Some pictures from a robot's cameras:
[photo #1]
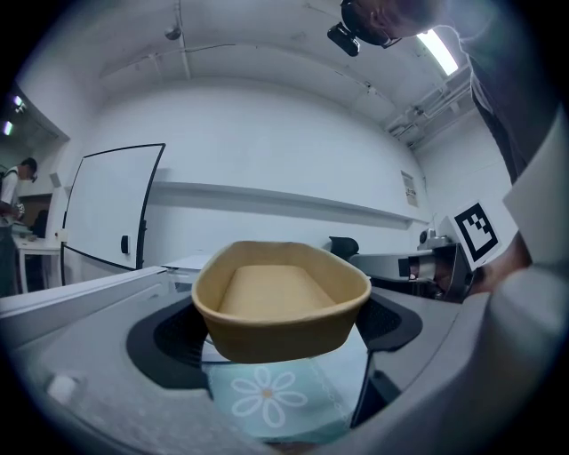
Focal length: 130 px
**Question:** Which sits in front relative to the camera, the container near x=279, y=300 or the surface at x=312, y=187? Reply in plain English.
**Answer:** Comparing the container near x=279, y=300 with the surface at x=312, y=187, the nearer to the camera is the container near x=279, y=300.

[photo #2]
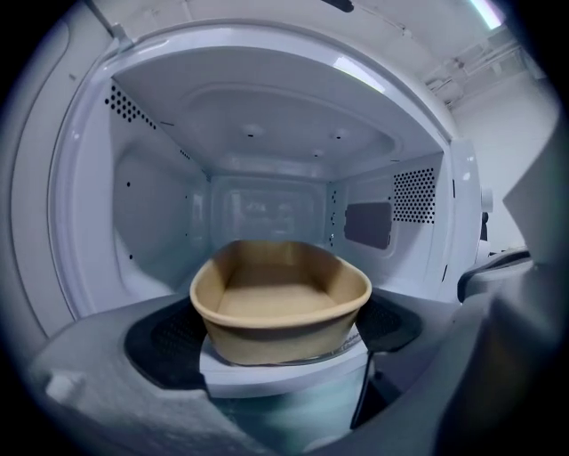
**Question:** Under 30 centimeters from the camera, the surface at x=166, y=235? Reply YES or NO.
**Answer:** YES.

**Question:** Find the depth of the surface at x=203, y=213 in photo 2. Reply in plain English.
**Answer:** From where the picture was taken, the surface at x=203, y=213 in photo 2 is about 25.7 centimeters away.

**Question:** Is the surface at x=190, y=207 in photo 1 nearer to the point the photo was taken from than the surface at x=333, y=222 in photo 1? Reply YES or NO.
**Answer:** YES.

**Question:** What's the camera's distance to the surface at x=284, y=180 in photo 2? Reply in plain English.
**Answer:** The surface at x=284, y=180 in photo 2 has a depth from the camera of 31.6 centimeters.

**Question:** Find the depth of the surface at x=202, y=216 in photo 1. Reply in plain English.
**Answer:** The distance between the camera and the surface at x=202, y=216 in photo 1 comes out to 101.3 centimeters.

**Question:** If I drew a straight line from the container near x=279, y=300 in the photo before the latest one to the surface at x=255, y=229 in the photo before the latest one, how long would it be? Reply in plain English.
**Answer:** The vector from the container near x=279, y=300 in the photo before the latest one to the surface at x=255, y=229 in the photo before the latest one has a length of 99.8 centimeters.

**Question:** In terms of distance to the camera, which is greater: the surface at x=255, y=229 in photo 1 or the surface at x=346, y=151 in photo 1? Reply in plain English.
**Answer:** As for the surface at x=255, y=229 in photo 1 and the surface at x=346, y=151 in photo 1, the farther away is the surface at x=346, y=151 in photo 1.

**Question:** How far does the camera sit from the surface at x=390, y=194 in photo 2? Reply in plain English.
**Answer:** The camera sees the surface at x=390, y=194 in photo 2 at a depth of 16.5 centimeters.

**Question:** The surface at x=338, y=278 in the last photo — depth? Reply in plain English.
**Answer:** The distance between the camera and the surface at x=338, y=278 in the last photo comes out to 12.1 centimeters.

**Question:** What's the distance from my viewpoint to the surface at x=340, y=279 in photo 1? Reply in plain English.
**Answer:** The estimated depth of the surface at x=340, y=279 in photo 1 from the camera is 13.3 centimeters.

